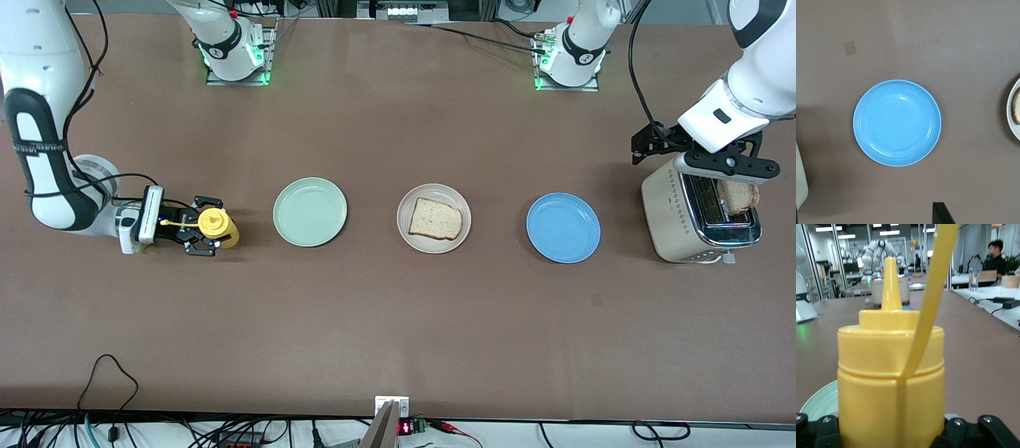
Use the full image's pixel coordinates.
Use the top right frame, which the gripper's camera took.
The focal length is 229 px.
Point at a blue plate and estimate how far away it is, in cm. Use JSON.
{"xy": [897, 122], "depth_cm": 53.1}
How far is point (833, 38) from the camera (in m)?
0.52
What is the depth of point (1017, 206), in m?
0.56
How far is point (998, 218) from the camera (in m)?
0.57
